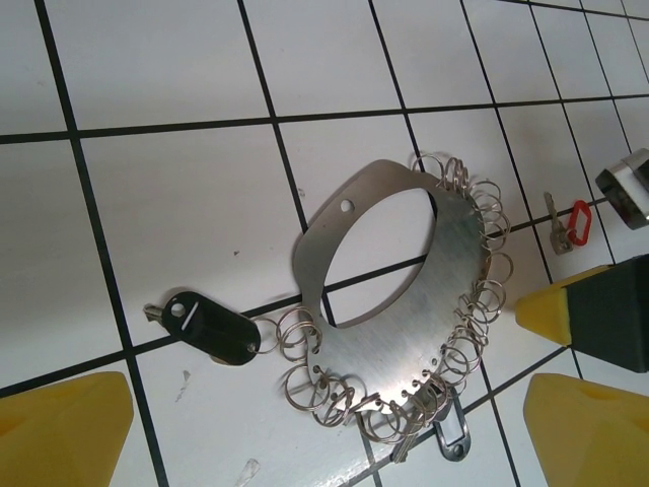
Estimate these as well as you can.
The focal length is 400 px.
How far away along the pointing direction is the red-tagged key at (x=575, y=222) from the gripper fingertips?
247 millimeters
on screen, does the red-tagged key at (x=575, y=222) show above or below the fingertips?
Above
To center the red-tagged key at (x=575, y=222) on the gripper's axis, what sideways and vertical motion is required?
Right 214 millimeters, then down 61 millimeters
